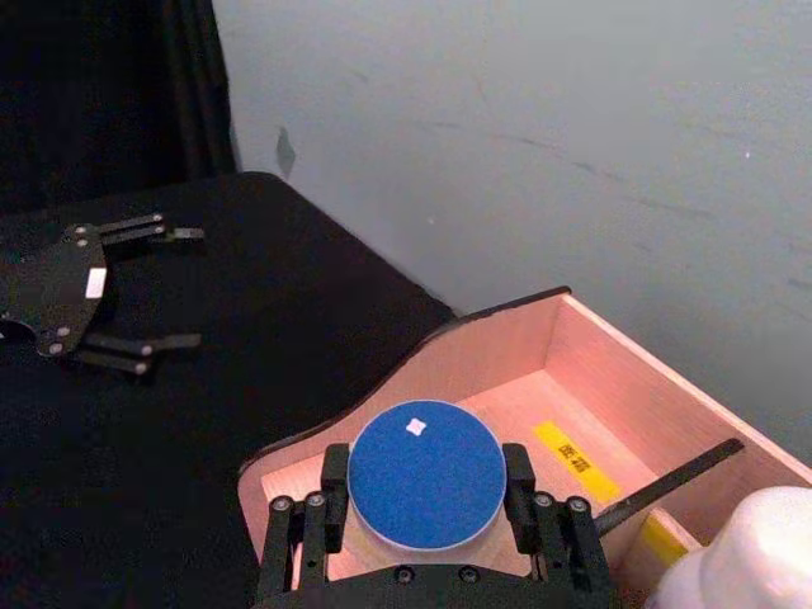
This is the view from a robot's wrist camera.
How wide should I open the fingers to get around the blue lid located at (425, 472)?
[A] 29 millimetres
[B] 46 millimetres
[B]
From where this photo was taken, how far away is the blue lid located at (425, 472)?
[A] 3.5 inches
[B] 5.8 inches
[B]
